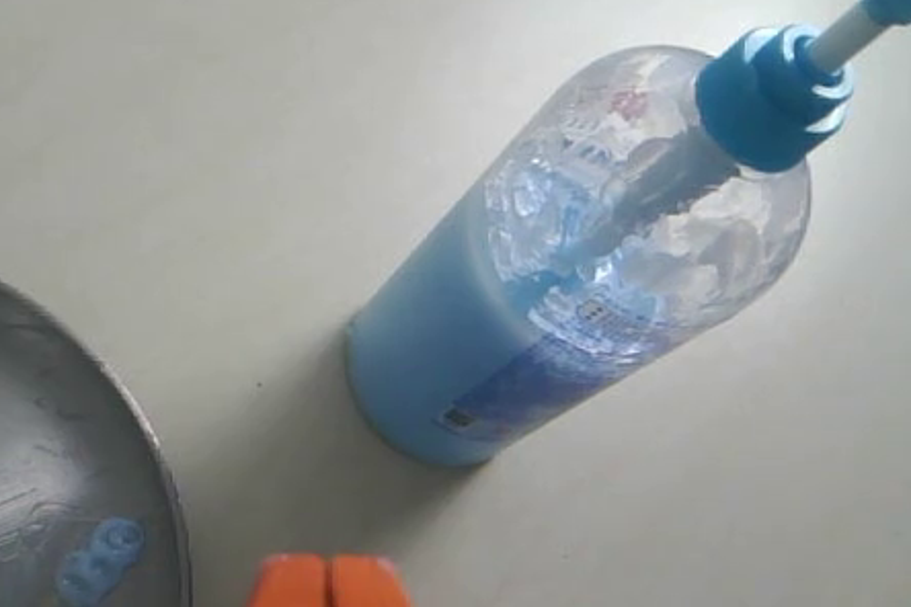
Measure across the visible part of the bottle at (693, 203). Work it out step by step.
True size ≈ 8.5 cm
Opposite edges: (607, 55), (750, 299)
Apparent size = √((750 - 607)² + (299 - 55)²) = 283 px
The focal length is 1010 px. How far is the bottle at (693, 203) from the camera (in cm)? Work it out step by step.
Depth = focal length × true size / apparent size = 1010 × 8.5 / 283 = 30.3 cm
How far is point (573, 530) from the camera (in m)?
0.436
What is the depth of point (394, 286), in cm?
39.1
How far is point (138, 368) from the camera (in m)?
0.396
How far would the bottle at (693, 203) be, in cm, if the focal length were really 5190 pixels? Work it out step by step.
Depth = focal length × true size / apparent size = 5190 × 8.5 / 283 = 155.9 cm
